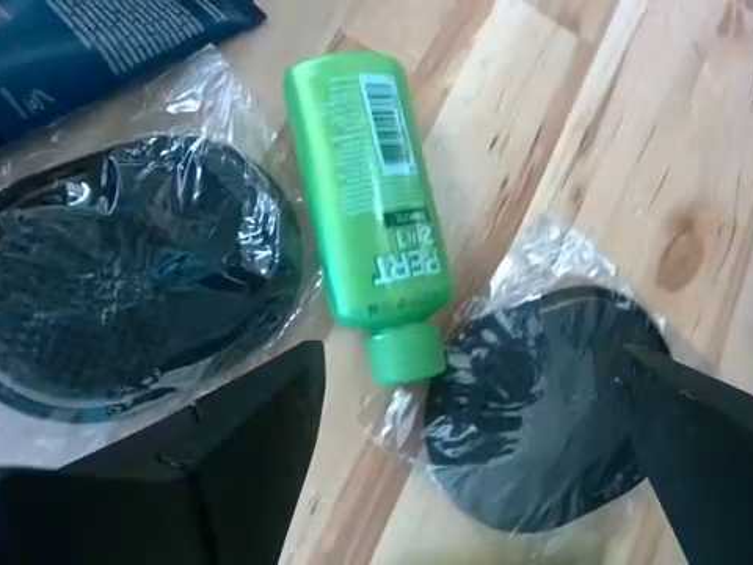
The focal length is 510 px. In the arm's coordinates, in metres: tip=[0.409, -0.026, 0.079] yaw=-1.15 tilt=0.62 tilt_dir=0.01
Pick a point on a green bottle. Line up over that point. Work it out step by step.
Green bottle: pixel (371, 207)
Going straight down, the gripper lands at: (423, 381)
Offset right in the picture ≈ -0.018 m
Offset up in the picture ≈ 0.048 m
Picture right, in the arm's axes = (cos(yaw), sin(yaw)) = (cos(-1.15), sin(-1.15)) = (0.408, -0.913)
Picture up, in the arm's axes = (-sin(yaw), cos(yaw)) = (0.913, 0.408)
Move = offset right × picture right + offset up × picture up = -0.018 × (0.408, -0.913) + 0.048 × (0.913, 0.408) = (0.036, 0.036) m
Target = tip + move = (0.409, -0.026) + (0.036, 0.036) = (0.445, 0.010) m
Distance to move = √(0.036² + 0.036²) = 0.051 m
Lined up to begin with (within 0.02 m)? 0.051 ≥ 0.02, so no
